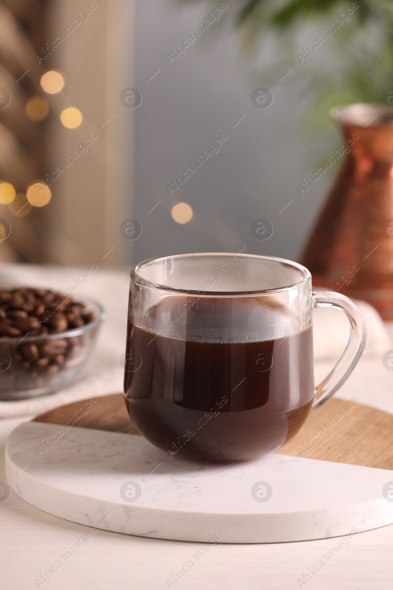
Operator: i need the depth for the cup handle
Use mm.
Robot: about 497 mm
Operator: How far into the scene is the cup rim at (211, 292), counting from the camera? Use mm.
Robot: about 430 mm
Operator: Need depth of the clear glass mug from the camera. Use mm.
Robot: about 437 mm
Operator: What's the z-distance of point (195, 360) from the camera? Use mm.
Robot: about 440 mm
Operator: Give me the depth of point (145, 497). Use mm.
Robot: about 437 mm
